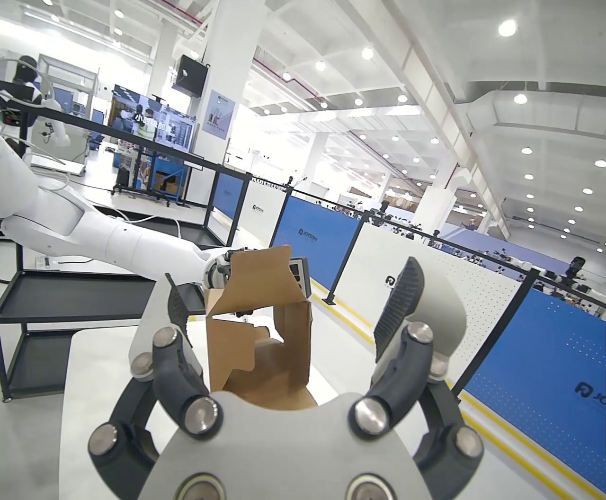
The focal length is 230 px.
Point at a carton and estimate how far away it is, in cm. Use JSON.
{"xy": [280, 365], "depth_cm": 21.1}
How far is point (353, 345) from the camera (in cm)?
207.5
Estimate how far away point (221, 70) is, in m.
3.41
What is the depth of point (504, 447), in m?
1.28
